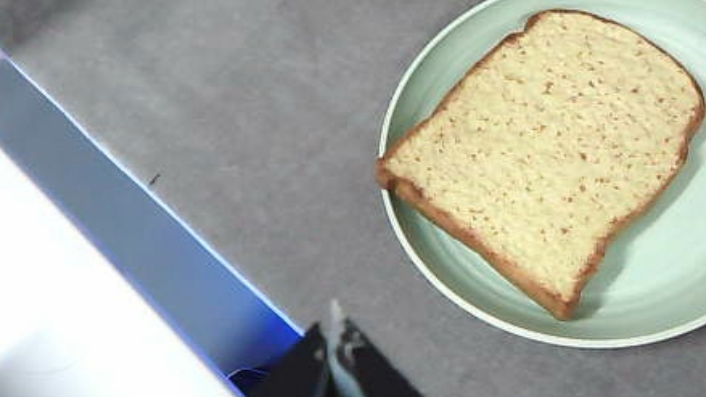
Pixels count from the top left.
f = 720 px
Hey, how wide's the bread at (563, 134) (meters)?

It's about 0.109 meters across.

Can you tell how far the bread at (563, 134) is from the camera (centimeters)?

Approximately 35.3 centimeters.

